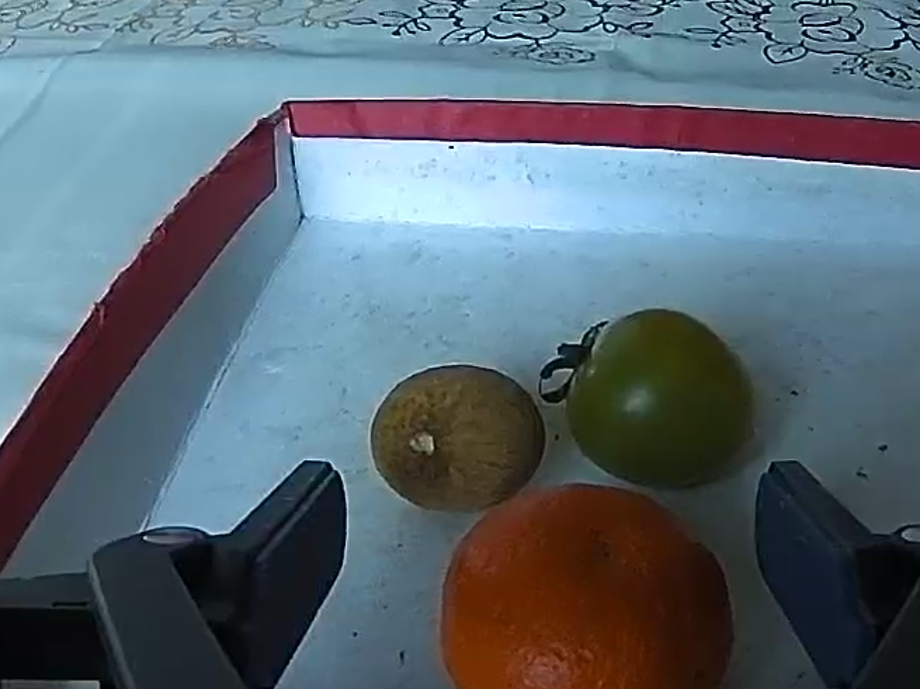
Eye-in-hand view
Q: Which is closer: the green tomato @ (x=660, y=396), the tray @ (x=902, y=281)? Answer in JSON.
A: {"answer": "green tomato"}
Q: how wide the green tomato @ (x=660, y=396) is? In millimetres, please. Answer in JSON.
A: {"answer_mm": 34}
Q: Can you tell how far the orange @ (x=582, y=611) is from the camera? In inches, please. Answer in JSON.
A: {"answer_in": 5.4}
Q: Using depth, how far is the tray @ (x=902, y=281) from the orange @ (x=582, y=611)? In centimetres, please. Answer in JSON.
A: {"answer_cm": 15.1}
